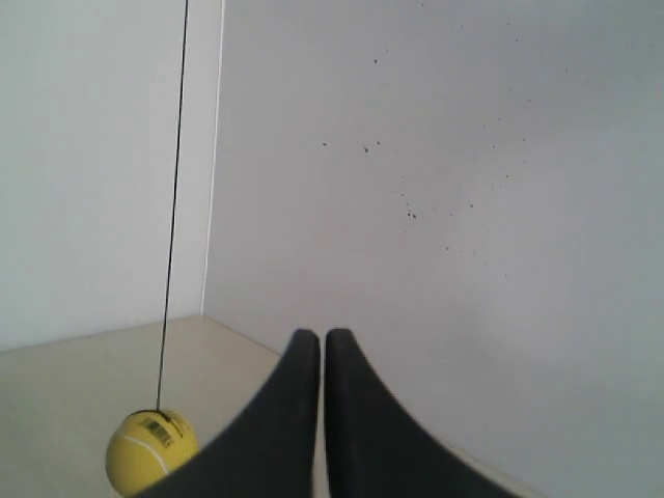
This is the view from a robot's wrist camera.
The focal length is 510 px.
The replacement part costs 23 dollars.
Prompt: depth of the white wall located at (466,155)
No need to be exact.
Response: about 70 cm

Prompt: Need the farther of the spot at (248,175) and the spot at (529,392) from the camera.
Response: the spot at (248,175)

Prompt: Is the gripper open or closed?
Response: Closed or nearly closed

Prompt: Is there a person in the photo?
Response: No, there is no person in view.

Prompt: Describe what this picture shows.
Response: A yellow ball hangs from a thin dark cord near the corner of a plain, pale-walled space, with dark gripper fingers at the bottom of the view.

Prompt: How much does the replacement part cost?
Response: 23 dollars

